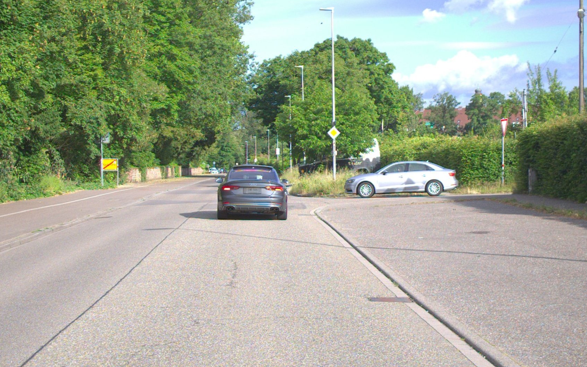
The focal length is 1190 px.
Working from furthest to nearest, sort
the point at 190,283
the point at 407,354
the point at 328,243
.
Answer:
1. the point at 328,243
2. the point at 190,283
3. the point at 407,354

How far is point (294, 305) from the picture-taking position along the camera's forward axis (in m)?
13.4

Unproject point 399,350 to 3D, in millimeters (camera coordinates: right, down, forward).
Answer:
(918, 1430, 10332)

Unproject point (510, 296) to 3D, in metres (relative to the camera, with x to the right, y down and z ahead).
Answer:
(2.55, 1.33, 14.09)

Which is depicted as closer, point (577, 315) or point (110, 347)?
point (110, 347)

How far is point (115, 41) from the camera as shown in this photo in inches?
2854

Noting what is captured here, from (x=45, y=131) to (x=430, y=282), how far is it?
36604 mm

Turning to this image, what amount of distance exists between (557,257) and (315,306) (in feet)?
21.6

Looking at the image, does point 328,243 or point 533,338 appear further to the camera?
point 328,243

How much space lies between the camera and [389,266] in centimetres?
1824

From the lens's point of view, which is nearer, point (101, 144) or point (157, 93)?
point (101, 144)

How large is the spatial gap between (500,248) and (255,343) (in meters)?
10.8

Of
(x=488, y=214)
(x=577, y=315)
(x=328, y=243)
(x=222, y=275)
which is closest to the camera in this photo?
(x=577, y=315)

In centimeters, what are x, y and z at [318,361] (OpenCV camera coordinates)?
(20, 142, 960)

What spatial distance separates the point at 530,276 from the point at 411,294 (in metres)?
2.17

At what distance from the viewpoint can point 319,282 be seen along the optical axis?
52.6 feet

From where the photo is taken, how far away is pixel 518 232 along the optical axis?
24040 mm

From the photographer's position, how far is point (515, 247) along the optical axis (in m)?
20.4

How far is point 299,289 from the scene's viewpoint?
1518 cm

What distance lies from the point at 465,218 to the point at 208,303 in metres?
17.4

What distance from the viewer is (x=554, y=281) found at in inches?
609

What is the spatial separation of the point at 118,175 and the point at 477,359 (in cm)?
6953

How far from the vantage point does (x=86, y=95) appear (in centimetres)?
6973
